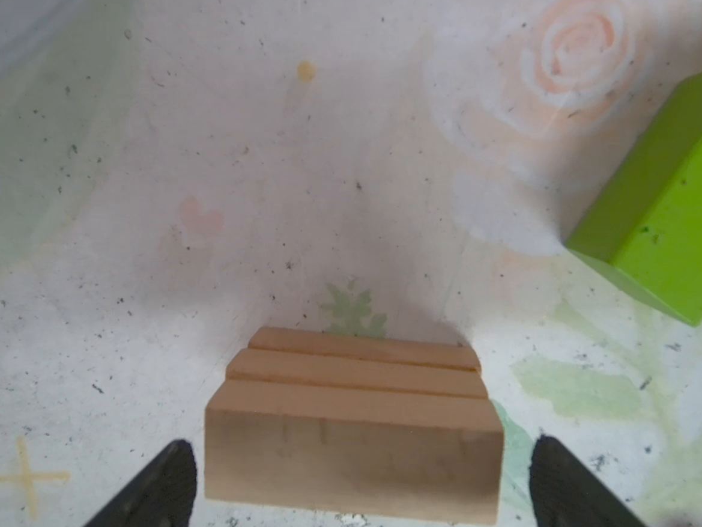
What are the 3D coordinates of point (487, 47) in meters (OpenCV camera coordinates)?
(0.044, -0.065, 0.124)

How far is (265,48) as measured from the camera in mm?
130

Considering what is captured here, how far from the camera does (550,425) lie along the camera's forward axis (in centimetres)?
14.5

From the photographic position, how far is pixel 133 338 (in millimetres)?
152

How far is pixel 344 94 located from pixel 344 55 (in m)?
0.011

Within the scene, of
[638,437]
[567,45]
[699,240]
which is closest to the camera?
[699,240]

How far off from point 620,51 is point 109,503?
0.558 feet

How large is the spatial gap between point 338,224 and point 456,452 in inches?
2.88

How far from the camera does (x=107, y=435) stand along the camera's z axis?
6.31 inches

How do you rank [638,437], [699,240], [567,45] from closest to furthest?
1. [699,240]
2. [567,45]
3. [638,437]

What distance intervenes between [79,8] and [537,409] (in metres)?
0.201

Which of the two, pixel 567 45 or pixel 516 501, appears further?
pixel 516 501

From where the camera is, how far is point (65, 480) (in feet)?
0.543

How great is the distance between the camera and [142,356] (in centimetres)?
15.3

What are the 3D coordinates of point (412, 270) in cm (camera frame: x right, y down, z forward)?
(2.1, 0.2, 13.9)

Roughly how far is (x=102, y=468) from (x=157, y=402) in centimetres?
3.4

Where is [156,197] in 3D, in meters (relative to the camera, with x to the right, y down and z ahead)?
(-0.067, -0.022, 0.142)

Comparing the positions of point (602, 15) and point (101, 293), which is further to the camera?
point (101, 293)

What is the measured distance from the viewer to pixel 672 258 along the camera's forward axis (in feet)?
0.336

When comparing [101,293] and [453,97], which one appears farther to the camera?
[101,293]

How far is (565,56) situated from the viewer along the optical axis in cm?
12.2

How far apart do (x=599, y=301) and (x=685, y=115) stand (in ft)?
0.192

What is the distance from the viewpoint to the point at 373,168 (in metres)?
0.134
